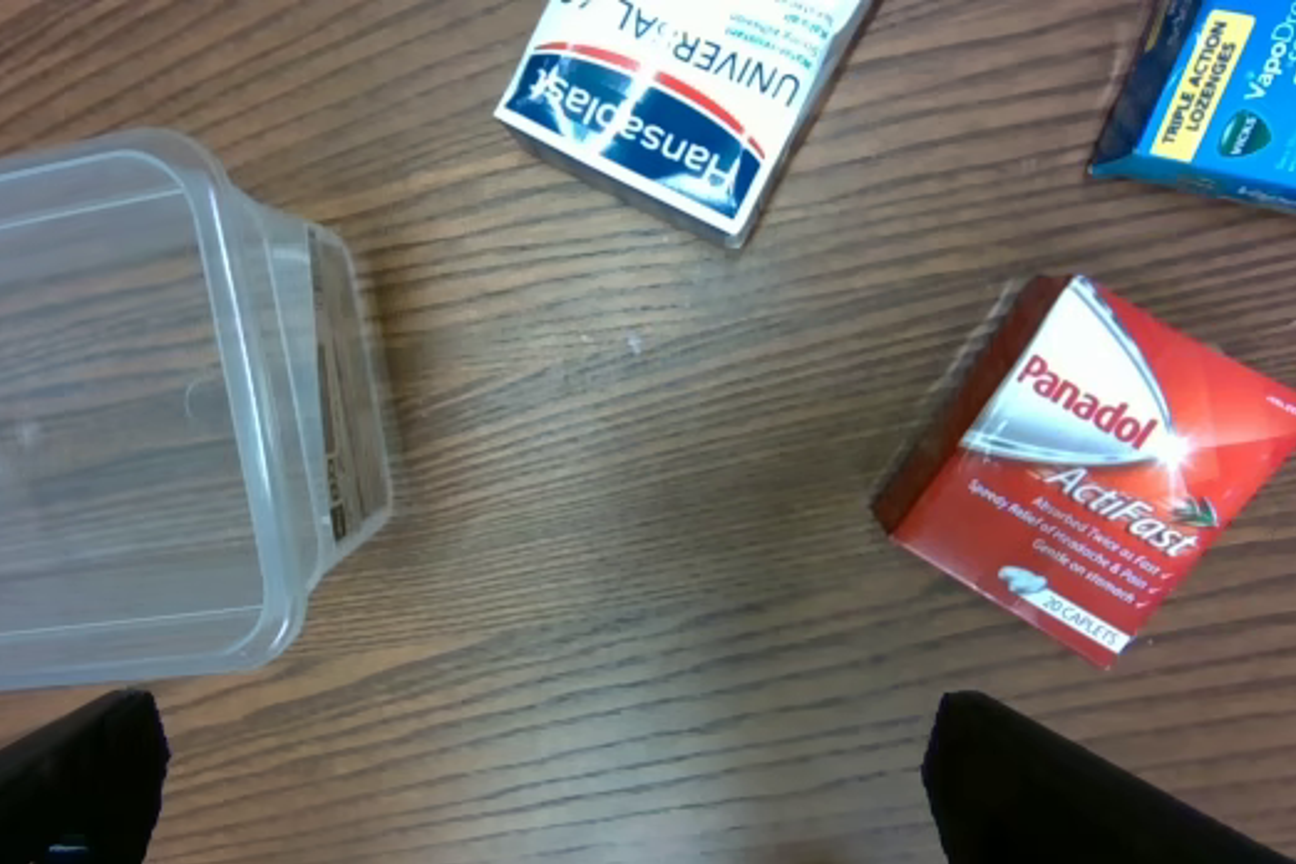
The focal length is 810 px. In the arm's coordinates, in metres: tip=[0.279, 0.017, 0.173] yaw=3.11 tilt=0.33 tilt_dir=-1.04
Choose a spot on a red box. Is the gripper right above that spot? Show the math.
Red box: pixel (1106, 438)
Where the gripper would land: (633, 465)
Error right in the image ≈ 0.128 m
Error up in the image ≈ 0.019 m
Image right, in the arm's axes = (cos(yaw), sin(yaw)) = (cos(3.11), sin(3.11)) = (-1.000, 0.032)
Image up, in the arm's axes = (-sin(yaw), cos(yaw)) = (-0.032, -1.000)
Move = error right × image right + error up × image up = 0.128 × (-1.000, 0.032) + 0.019 × (-0.032, -1.000) = (-0.129, -0.015) m
New position = tip + move = (0.279, 0.017) + (-0.129, -0.015) = (0.150, 0.002) m
Distance to move = √((-0.129)² + (-0.015)²) = 0.130 m
Lined up (within 0.02 m)? 0.130 ≥ 0.02, so no
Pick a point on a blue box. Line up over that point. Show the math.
Blue box: pixel (1222, 120)
Where the gripper would land: (633, 465)
Error right in the image ≈ 0.147 m
Error up in the image ≈ 0.100 m
Image right, in the arm's axes = (cos(yaw), sin(yaw)) = (cos(3.11), sin(3.11)) = (-1.000, 0.032)
Image up, in the arm's axes = (-sin(yaw), cos(yaw)) = (-0.032, -1.000)
Move = error right × image right + error up × image up = 0.147 × (-1.000, 0.032) + 0.100 × (-0.032, -1.000) = (-0.150, -0.095) m
New position = tip + move = (0.279, 0.017) + (-0.150, -0.095) = (0.129, -0.078) m
Distance to move = √((-0.150)² + (-0.095)²) = 0.178 m
Lined up before the move (within 0.02 m)? 0.178 ≥ 0.02, so no
